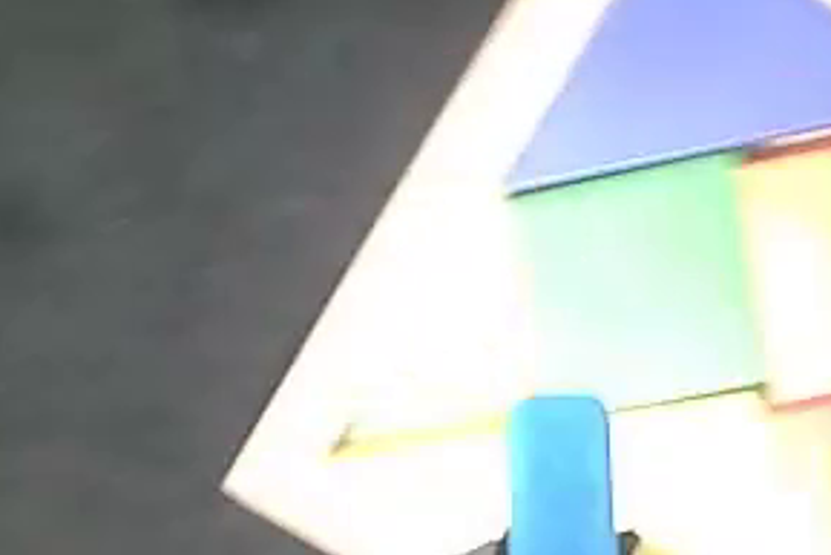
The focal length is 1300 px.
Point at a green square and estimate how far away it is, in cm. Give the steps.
Pixel: (642, 312)
Edge pixels: (624, 175), (660, 402)
Size in the image = sqrt((660 - 624)**2 + (402 - 175)**2) = 230 px
Actual size ~ 3.5 cm
Distance = focal length * actual size / size in the image = 1300 * 3.5 / 230 = 19.8 cm
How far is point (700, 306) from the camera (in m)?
0.196
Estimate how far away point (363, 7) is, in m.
0.189
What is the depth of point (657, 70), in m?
0.183
